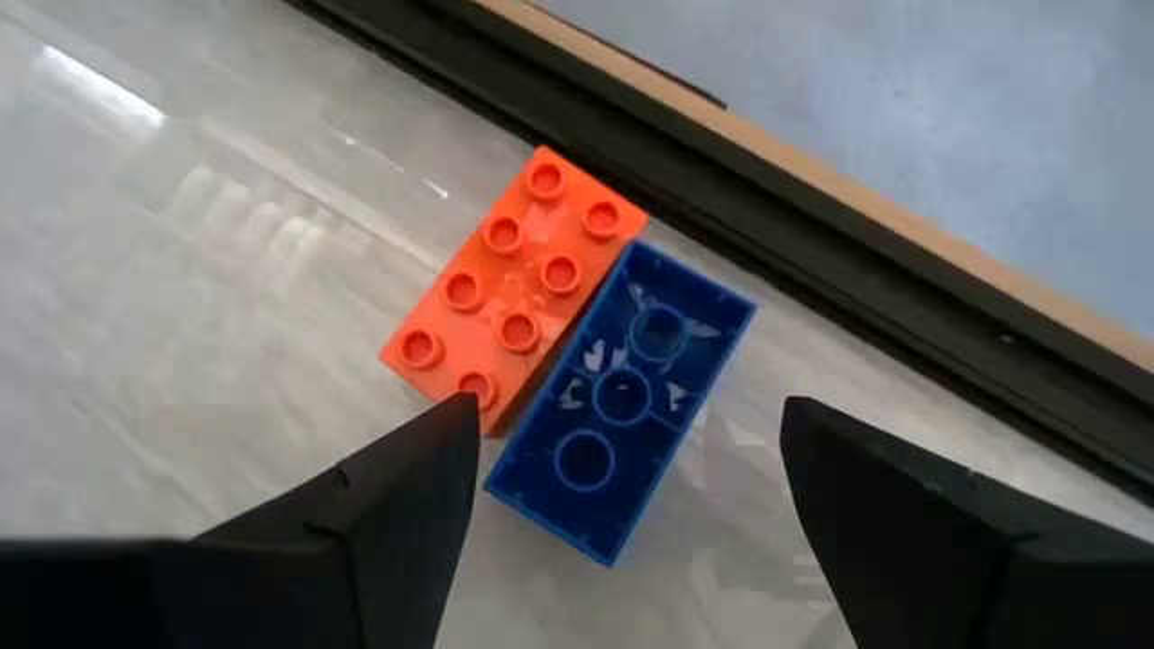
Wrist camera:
- Along its longest axis, how long is the orange block seen at <514, 291>?
- ~63 millimetres
- How far does the orange block seen at <514, 291> lie from the point of view of this shot?
- ~137 millimetres
- Edge to edge, how wide is the orange block seen at <514, 291>?
- ~32 millimetres
